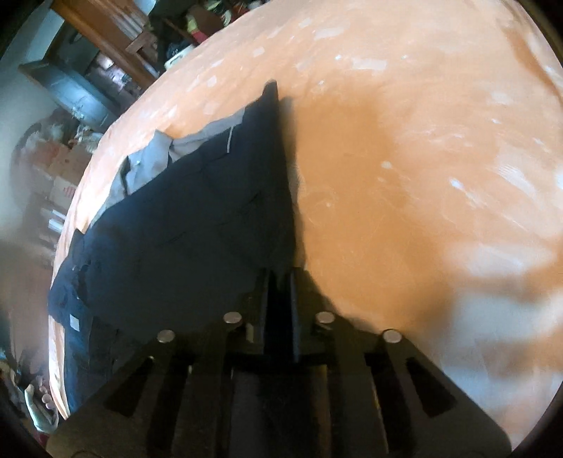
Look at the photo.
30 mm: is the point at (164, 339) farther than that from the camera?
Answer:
Yep.
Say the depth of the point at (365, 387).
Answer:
43 mm.
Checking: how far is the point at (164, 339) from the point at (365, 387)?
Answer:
67 mm.
